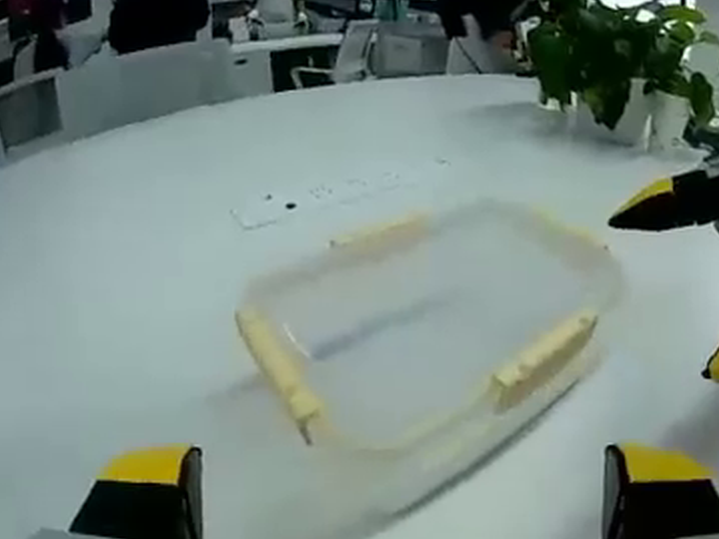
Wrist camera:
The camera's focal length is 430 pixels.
Between the potted plant at column 603, row 51 and the round white table at column 73, row 311, the nearer to the camera turns out to be the round white table.
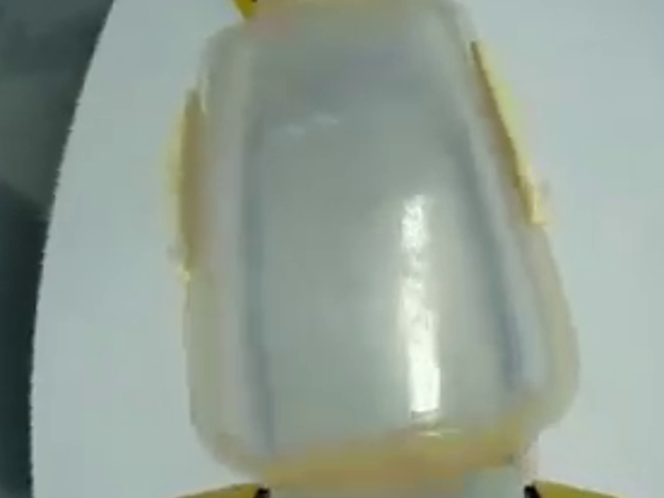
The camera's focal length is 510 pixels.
Between the spot at column 626, row 313 and the spot at column 573, row 85, the nearer to the camera turns out to be the spot at column 626, row 313.
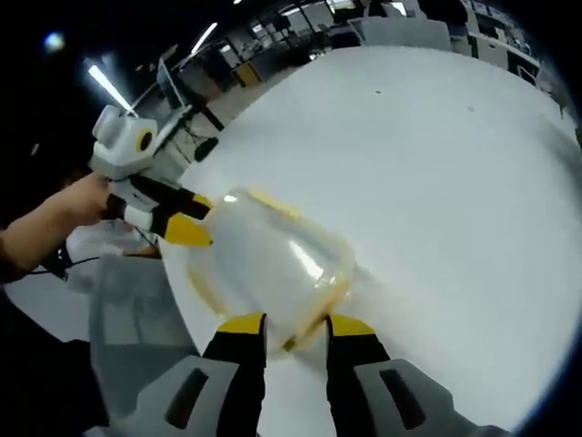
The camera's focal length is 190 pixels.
Between the spot at column 228, row 65 and the bench at column 436, row 182, the nearer to the camera turns out to be the bench at column 436, row 182.
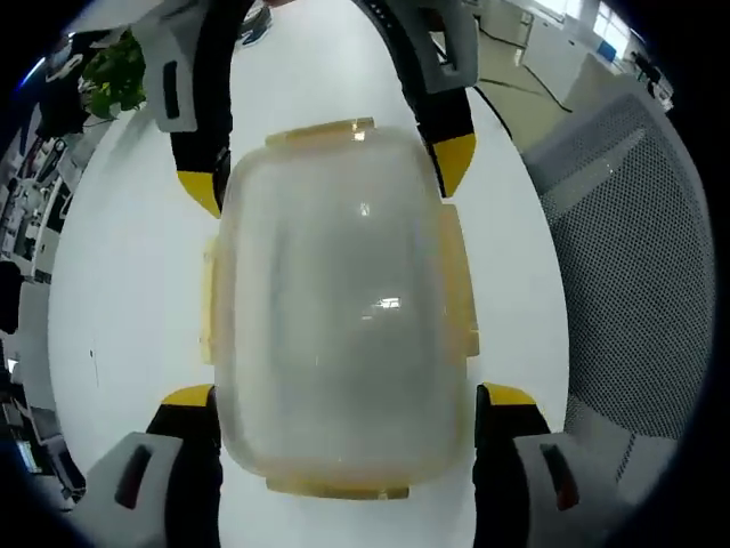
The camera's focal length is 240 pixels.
Between the spot at column 407, row 87 and the spot at column 207, row 217, the nearer to the camera turns out to be the spot at column 407, row 87.
